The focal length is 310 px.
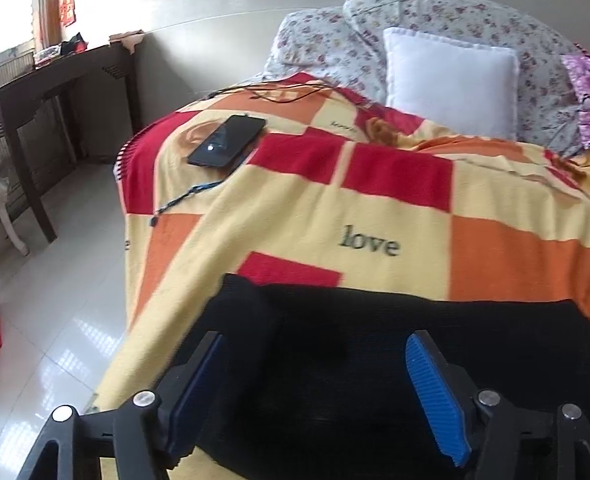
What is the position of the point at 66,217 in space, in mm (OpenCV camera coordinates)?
(-1243, -135, 1343)

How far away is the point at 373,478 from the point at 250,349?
98mm

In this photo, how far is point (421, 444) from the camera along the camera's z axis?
12.8 centimetres

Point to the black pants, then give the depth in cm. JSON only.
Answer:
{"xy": [383, 368], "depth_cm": 16.7}

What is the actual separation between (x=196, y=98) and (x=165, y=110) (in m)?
0.236

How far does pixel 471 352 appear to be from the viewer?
16.5 centimetres

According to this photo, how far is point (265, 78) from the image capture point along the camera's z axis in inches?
36.96

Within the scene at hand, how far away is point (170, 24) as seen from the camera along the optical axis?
1.224m

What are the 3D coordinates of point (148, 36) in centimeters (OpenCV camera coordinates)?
(-81.8, -111.6, 128.9)

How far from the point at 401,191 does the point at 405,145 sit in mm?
411

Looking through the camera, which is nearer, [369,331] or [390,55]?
[369,331]

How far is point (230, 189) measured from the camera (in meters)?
0.327

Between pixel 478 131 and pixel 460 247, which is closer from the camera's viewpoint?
pixel 460 247

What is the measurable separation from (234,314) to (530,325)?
0.210 metres

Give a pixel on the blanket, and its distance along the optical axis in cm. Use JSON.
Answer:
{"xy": [383, 207], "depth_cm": 29.7}

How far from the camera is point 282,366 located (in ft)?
0.550

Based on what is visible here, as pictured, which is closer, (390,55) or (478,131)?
(478,131)

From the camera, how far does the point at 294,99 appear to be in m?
0.714

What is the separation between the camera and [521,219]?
264 millimetres
